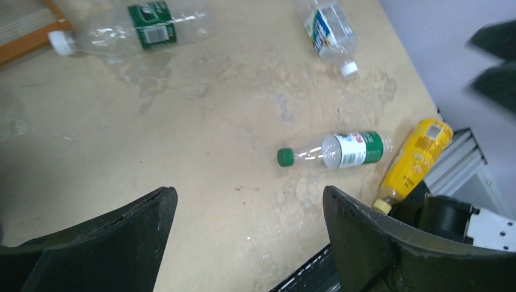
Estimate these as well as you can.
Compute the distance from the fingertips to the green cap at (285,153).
292 mm.
